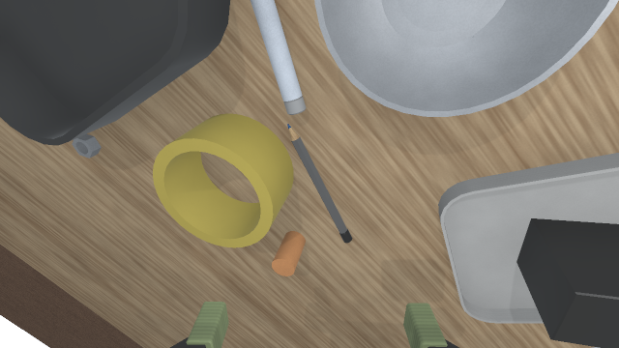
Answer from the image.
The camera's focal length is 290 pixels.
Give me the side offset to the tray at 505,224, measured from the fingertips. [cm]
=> 13.7 cm to the right
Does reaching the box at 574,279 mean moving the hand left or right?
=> right
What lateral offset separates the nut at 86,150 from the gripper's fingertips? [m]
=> 0.220 m to the left
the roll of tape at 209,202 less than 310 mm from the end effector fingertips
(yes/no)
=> yes
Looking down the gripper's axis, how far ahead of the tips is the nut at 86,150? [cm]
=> 17.0 cm
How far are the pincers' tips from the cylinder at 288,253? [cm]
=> 12.2 cm
